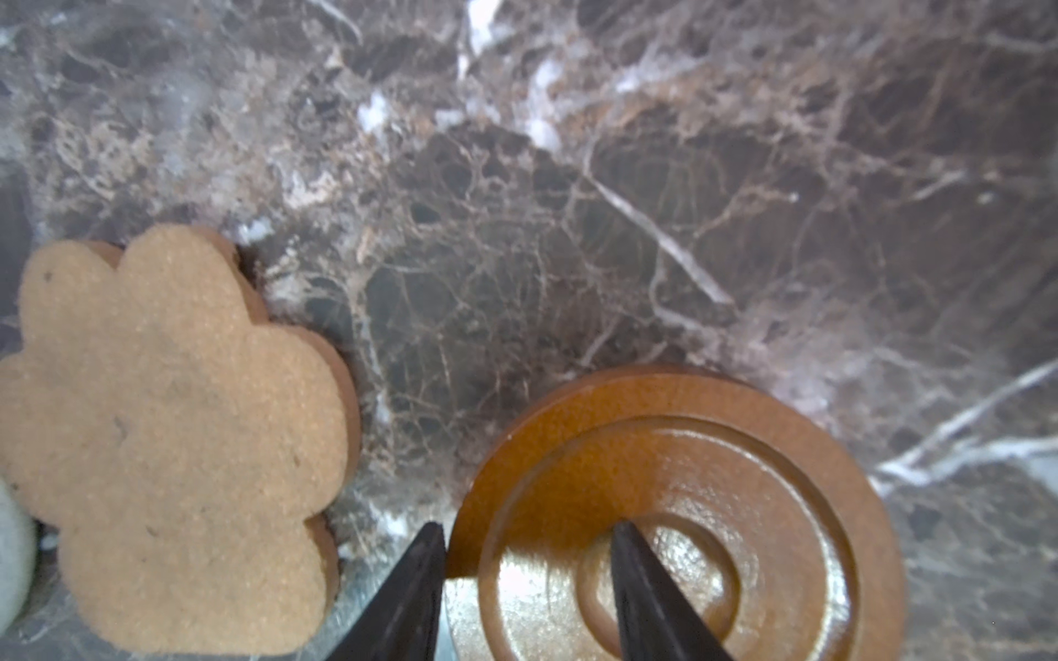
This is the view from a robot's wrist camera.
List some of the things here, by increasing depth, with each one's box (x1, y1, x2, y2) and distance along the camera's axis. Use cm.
1. round brown wooden coaster: [446, 367, 904, 661]; 8.5 cm
2. flower-shaped cork coaster: [0, 225, 360, 654]; 10.8 cm

